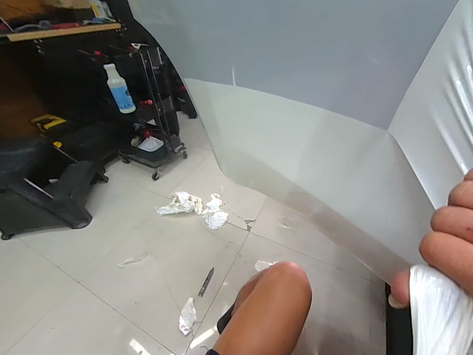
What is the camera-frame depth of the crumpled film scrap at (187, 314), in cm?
84.3
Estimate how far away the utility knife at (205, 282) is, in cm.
95.2
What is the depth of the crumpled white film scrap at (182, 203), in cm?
128.6
